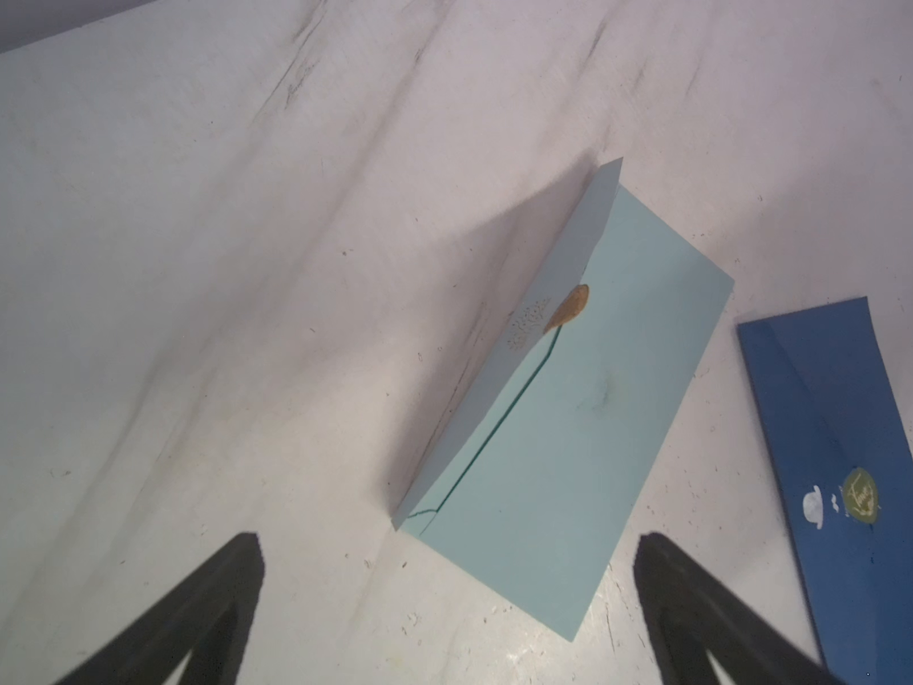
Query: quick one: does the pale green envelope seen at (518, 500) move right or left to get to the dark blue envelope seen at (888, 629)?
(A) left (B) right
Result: (B)
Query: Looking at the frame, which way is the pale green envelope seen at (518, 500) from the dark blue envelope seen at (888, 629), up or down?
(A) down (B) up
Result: (B)
